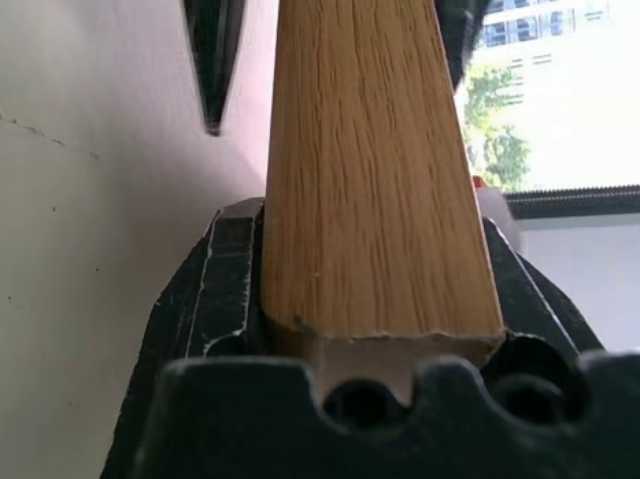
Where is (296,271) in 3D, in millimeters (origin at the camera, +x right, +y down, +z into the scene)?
(-3, 4, 64)

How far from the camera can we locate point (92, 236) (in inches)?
5.34

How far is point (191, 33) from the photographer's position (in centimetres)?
12.3

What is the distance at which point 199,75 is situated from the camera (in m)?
0.126

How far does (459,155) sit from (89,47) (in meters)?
0.110

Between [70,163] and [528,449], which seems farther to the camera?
[70,163]

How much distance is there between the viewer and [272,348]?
0.065 meters

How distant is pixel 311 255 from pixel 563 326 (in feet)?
0.100

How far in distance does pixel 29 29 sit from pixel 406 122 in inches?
3.83

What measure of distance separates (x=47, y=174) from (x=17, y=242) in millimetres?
18

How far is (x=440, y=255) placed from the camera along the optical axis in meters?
0.064

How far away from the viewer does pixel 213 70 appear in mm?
124

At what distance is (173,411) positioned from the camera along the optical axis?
0.059 m

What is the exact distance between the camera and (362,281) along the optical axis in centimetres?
6.3

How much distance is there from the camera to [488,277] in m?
0.064

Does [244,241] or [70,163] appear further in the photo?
[70,163]

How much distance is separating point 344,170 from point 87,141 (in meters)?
0.094

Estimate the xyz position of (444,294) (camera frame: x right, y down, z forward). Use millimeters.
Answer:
(14, 6, 62)

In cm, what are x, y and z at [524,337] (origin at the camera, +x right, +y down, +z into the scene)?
(2.3, 1.1, 6.2)
